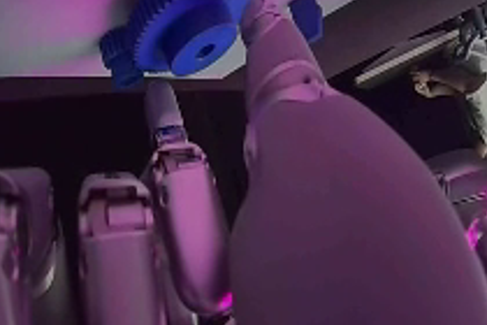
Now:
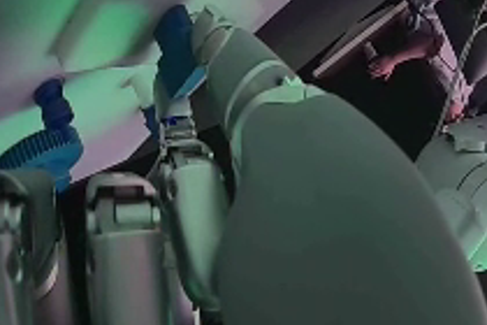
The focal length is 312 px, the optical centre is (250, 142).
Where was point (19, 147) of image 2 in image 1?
out of view
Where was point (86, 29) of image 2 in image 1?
out of view
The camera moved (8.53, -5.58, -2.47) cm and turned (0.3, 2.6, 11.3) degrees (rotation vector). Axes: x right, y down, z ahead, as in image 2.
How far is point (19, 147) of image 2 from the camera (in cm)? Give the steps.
Same point in image 1: out of view, so can't triangulate
Depth by eye ≈ 13.7 cm
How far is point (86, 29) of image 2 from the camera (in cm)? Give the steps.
Same point in image 1: out of view, so can't triangulate
Depth by eye ≈ 9.8 cm
